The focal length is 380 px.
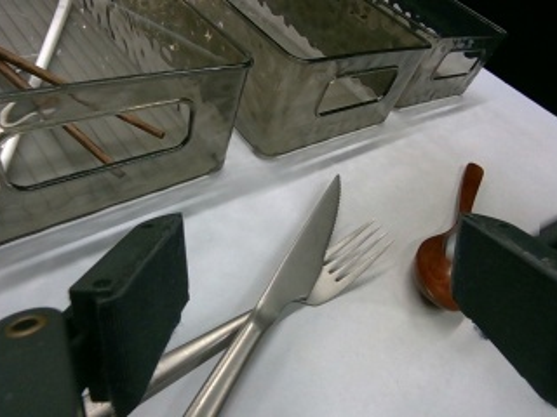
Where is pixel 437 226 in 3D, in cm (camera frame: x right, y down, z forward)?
(11.6, 1.3, 27.0)

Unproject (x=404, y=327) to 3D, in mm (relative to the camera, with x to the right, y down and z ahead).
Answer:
(70, 66, 205)

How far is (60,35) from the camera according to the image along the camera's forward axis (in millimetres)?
281

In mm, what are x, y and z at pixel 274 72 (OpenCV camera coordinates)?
(-2, -80, 222)

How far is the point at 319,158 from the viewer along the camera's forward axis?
0.927ft

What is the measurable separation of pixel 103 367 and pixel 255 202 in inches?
6.77

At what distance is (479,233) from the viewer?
8.4 cm

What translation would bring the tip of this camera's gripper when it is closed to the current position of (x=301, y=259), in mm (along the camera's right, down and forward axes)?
(0, 20, 89)

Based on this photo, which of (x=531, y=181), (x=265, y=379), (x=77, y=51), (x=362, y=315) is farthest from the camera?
(x=531, y=181)

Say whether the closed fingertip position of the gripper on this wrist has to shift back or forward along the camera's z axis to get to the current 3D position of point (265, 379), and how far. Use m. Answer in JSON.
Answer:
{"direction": "forward", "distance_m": 0.053}

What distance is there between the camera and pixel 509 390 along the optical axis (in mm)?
196

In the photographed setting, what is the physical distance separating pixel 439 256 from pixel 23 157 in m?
0.242

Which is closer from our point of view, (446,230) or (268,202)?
(268,202)

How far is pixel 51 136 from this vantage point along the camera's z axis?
21.9 centimetres

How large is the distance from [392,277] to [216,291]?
4.21 inches

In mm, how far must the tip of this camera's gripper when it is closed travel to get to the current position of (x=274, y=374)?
88

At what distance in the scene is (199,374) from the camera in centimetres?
16.0

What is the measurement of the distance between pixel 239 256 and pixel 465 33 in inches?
15.81

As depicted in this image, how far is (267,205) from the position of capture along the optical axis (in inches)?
9.30

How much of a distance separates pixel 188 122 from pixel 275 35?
10.10 inches

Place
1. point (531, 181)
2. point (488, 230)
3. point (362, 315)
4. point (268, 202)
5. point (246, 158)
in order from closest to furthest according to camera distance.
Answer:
point (488, 230)
point (362, 315)
point (268, 202)
point (246, 158)
point (531, 181)

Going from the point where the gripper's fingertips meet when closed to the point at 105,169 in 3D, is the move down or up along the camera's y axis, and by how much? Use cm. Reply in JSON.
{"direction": "up", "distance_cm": 2.6}

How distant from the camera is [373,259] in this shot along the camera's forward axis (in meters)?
0.230

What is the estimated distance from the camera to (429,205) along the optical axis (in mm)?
284

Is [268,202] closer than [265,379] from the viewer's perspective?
No

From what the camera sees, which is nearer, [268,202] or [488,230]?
[488,230]

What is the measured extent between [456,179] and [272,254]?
19.8cm
